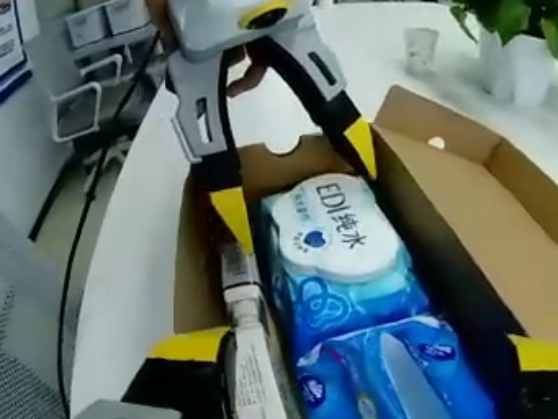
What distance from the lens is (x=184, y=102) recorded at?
0.632 feet

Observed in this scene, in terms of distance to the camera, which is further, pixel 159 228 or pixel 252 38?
pixel 159 228

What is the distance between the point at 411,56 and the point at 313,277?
0.564 m

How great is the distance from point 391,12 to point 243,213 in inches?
52.08

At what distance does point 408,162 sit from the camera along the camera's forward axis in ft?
0.755

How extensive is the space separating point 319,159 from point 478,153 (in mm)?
172

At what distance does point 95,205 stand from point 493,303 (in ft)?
6.540

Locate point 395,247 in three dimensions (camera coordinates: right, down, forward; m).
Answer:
(0.071, 0.025, 0.203)

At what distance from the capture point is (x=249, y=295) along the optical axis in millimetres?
238

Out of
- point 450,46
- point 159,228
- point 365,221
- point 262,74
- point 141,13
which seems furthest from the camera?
point 141,13

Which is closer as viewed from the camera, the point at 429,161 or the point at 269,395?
the point at 269,395

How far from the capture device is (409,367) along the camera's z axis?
148 mm

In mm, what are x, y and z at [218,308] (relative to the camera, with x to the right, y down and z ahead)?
(-44, 68, 231)

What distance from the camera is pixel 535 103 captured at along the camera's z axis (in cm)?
45.8

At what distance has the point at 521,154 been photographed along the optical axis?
0.275 meters

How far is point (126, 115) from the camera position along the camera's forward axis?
5.578 feet

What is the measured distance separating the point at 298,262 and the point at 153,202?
242 millimetres

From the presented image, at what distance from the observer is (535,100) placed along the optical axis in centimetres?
45.6

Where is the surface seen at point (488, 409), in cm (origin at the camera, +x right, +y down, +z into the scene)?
(9.3, 10.2, 12.5)

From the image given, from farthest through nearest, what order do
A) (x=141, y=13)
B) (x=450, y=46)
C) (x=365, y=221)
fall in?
(x=141, y=13) > (x=450, y=46) > (x=365, y=221)

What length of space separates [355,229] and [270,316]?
8.8cm

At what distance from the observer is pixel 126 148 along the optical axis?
6.256 ft

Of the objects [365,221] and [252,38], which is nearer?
[252,38]
